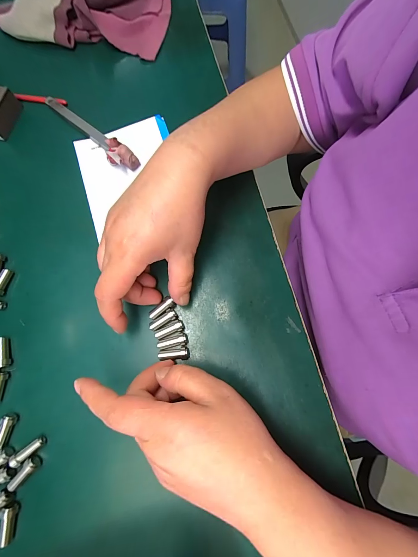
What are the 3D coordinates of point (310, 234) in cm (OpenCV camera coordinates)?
(9.3, -4.0, 24.0)

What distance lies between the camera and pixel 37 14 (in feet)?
1.043

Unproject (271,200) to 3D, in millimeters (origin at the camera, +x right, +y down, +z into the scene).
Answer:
(140, -172, 585)

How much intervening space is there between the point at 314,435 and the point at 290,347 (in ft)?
0.241

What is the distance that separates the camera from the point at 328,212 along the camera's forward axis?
0.735 feet

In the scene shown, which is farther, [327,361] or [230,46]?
[230,46]

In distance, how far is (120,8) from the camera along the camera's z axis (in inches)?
13.40

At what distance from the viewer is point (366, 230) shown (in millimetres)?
198

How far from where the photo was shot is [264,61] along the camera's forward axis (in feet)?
4.603

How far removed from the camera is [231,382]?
9.27 inches

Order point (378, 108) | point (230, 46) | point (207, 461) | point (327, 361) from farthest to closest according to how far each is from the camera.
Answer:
point (230, 46) → point (327, 361) → point (378, 108) → point (207, 461)

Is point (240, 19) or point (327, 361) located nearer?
point (327, 361)

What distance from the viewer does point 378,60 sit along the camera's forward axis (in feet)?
0.592

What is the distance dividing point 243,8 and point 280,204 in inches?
34.91

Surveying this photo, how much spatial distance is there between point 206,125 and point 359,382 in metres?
0.229

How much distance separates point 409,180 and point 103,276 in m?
0.220

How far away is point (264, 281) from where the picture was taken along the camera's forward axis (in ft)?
0.832

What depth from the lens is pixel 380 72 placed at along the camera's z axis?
180mm

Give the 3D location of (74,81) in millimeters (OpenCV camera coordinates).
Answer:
(-188, -277, 370)

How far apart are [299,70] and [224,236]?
17.5 cm

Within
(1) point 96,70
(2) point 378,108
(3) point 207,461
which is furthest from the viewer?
(1) point 96,70

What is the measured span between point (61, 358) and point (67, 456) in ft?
0.266

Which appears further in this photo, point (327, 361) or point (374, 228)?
point (327, 361)
